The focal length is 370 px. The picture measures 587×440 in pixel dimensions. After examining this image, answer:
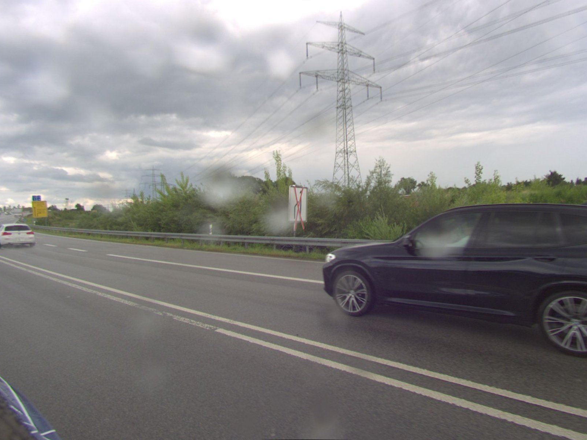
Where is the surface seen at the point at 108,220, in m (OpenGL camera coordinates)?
(-19.90, -0.10, -40.30)

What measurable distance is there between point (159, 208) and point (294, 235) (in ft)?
50.5

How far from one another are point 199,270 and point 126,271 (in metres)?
2.19

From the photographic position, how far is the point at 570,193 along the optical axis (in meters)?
31.8

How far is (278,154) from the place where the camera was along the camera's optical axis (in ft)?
73.4

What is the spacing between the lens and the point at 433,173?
2129 centimetres

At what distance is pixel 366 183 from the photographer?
18.2 meters

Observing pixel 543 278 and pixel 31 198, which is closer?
pixel 543 278

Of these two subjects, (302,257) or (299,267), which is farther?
(302,257)

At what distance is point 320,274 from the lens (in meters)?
10.5

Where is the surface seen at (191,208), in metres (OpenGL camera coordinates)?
(-8.67, 0.91, -31.46)

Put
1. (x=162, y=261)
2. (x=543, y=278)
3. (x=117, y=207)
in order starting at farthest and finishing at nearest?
(x=117, y=207) → (x=162, y=261) → (x=543, y=278)

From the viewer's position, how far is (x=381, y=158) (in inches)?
677

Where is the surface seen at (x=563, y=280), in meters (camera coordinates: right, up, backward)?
(2.95, -0.64, -3.88)

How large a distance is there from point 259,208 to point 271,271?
13519mm

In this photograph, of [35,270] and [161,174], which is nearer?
[35,270]

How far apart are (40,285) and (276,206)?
14.4 meters

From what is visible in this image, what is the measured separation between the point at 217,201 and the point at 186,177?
10.5 m

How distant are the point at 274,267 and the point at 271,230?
8645 millimetres

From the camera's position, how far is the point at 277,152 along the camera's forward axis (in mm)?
22230

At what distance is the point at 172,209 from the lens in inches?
1208

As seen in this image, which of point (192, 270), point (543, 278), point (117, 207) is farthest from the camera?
point (117, 207)

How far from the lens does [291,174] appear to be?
2282 centimetres
